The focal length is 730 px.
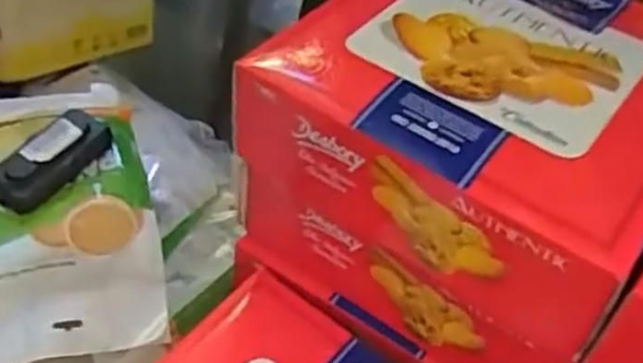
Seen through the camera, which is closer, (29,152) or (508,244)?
(508,244)

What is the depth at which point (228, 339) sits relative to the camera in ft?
1.775

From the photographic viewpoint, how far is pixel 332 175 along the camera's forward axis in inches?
19.26

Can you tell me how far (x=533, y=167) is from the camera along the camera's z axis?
42.9 cm

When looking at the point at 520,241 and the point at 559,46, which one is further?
the point at 559,46

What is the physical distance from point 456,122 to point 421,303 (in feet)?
0.460

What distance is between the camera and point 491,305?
470mm

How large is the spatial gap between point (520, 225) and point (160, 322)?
1.086ft

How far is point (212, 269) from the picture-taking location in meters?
0.648

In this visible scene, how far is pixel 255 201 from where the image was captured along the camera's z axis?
579mm

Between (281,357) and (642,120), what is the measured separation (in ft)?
0.953

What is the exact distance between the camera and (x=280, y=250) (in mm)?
584

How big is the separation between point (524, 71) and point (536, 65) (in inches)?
0.53

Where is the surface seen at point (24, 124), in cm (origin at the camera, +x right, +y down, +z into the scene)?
(-27.3, -5.2, 67.3)

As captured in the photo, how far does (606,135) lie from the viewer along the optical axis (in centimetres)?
45.1

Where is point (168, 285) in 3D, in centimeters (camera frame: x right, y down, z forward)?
(-13.4, 9.1, 64.4)

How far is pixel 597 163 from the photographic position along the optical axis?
17.12 inches

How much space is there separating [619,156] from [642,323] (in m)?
0.103

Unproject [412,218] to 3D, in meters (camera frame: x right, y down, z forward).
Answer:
(0.057, 0.023, 0.464)

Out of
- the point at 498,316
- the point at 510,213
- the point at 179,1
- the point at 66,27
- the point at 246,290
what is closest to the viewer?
the point at 510,213

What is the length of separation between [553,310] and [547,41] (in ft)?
0.629

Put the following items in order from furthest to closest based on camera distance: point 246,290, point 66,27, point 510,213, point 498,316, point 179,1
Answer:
1. point 179,1
2. point 66,27
3. point 246,290
4. point 498,316
5. point 510,213

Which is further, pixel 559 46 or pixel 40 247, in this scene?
pixel 40 247
